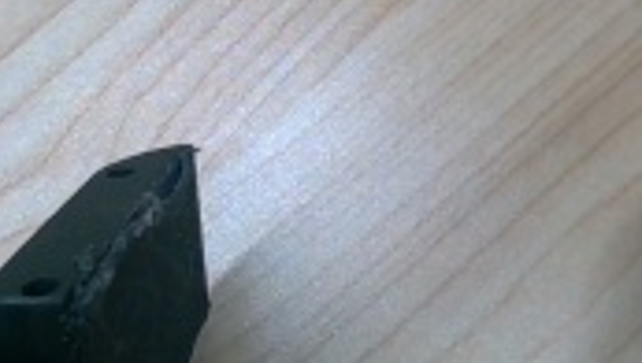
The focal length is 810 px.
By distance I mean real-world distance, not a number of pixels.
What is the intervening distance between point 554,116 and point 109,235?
0.223ft

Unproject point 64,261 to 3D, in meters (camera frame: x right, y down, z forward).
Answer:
(-0.022, 0.007, 0.072)

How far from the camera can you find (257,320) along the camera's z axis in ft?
0.341

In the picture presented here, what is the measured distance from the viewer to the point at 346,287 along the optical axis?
0.105m

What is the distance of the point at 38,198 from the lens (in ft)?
0.376

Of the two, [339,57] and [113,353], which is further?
[339,57]

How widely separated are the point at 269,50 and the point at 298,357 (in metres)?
0.048

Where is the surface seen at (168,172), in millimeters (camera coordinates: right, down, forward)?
(-16, -1, 90)

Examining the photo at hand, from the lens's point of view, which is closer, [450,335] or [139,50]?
[450,335]

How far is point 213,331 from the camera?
0.341 feet

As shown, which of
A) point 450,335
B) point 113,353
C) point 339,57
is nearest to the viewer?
point 113,353

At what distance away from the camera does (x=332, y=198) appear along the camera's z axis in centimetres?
11.2

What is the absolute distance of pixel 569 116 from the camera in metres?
0.115

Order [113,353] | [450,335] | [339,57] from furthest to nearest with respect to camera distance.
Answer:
[339,57]
[450,335]
[113,353]

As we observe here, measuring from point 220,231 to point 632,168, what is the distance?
0.191 feet

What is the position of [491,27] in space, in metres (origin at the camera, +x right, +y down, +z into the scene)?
(0.027, -0.024, 0.124)

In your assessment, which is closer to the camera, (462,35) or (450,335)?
(450,335)

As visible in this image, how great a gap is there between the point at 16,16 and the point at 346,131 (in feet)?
0.182

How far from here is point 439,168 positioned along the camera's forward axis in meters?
0.113

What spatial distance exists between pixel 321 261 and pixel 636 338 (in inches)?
1.66

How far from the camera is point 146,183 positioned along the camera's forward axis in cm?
8.7

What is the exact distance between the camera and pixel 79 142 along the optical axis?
0.388 ft
